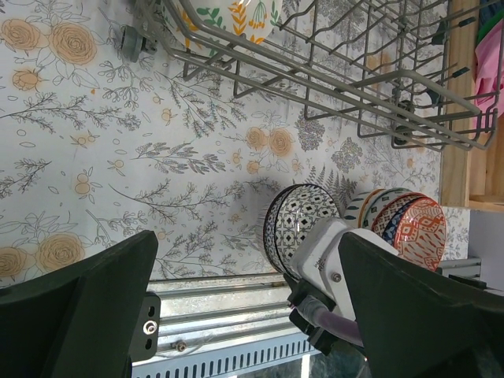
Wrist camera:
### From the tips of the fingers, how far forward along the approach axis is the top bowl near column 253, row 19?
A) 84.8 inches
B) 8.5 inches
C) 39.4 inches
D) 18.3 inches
B)

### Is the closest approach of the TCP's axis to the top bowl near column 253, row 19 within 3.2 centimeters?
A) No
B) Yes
B)

